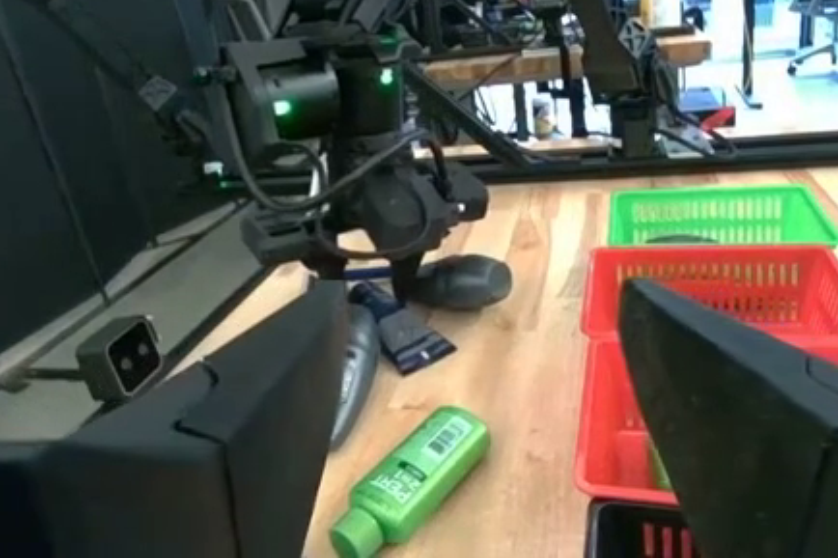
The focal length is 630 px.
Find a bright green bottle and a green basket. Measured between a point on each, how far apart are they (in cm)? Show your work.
Bright green bottle: at (398, 493), depth ≈ 30.6 cm
Green basket: at (721, 213), depth ≈ 52.6 cm
Gap in the image plane ≈ 29.0 cm
Depth gap = 52.6 − 30.6 = 22.0 cm
Total distance = √(gap in the image plane² + depth gap²) = √(29.0² + 22.0²) = 36.4 cm
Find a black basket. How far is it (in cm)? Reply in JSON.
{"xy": [630, 530], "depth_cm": 24.4}
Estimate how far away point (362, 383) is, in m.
0.403
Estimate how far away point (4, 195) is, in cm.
234.3
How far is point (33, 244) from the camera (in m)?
2.453
